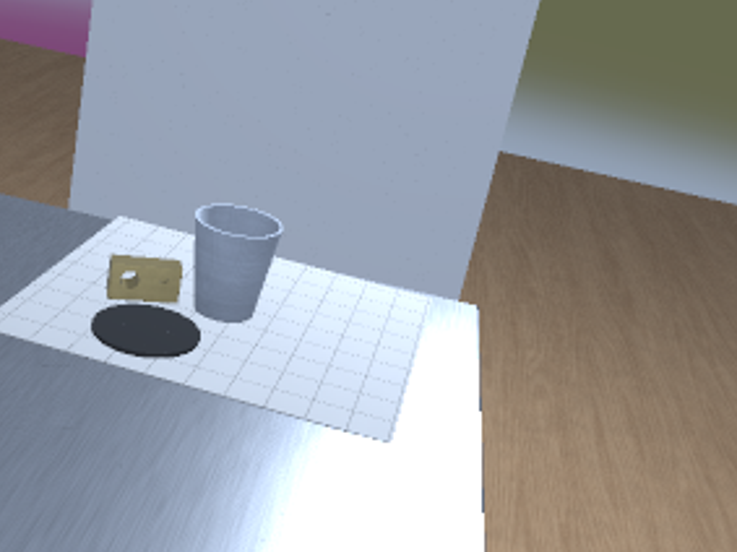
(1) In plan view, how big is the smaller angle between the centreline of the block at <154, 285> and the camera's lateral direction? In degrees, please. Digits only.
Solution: 17
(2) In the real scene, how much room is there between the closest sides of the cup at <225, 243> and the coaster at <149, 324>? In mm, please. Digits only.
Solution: 20
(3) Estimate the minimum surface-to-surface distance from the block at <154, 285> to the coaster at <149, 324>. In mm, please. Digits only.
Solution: 14
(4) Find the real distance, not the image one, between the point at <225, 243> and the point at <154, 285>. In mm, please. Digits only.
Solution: 84
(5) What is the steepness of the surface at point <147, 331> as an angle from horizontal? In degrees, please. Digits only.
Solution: 0
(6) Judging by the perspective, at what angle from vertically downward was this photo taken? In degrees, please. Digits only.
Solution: 69
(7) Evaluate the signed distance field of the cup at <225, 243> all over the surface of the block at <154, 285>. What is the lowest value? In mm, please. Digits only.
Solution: 10
